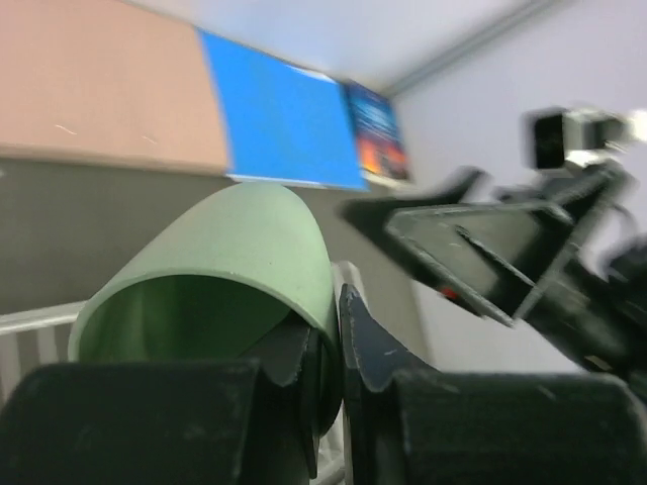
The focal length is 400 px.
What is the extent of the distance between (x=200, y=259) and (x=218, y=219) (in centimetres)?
2.7

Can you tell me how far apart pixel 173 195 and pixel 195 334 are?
38.8 centimetres

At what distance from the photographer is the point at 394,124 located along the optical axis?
2.944ft

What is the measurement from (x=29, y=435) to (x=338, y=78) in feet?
2.829

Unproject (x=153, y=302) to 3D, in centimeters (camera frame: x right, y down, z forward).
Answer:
(-6.3, 2.1, 14.1)

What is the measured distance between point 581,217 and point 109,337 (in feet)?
0.708

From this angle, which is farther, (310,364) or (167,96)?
(167,96)

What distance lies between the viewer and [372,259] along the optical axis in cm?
76.2

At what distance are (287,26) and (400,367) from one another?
67.7cm

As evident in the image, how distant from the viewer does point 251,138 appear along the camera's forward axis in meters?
0.597

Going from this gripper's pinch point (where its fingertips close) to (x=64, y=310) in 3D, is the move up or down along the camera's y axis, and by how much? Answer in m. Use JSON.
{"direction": "down", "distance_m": 0.044}

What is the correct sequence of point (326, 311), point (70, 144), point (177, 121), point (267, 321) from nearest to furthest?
point (326, 311), point (267, 321), point (70, 144), point (177, 121)

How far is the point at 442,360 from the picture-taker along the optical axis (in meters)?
0.877

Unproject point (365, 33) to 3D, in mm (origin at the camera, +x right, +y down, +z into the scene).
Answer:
(65, -372, 697)

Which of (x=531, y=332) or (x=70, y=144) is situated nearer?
(x=70, y=144)

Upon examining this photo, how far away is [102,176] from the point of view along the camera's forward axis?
444 millimetres

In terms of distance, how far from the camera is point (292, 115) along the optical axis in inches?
26.72

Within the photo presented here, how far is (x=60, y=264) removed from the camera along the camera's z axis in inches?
15.55

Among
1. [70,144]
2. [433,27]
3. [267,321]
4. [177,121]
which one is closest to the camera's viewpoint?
[267,321]

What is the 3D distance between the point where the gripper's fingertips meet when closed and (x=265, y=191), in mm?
48

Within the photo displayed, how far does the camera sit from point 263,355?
83mm

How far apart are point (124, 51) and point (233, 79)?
0.528 feet

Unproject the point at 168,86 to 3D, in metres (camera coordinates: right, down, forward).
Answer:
(-0.208, -0.204, 0.509)

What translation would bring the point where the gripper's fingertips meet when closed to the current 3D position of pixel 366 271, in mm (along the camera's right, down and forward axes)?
(70, 33, 591)

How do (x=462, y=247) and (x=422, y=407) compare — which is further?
(x=462, y=247)

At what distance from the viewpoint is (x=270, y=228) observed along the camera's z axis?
0.126 metres

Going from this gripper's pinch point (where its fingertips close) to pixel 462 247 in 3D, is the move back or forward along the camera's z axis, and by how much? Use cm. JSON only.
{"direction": "forward", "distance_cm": 5.2}
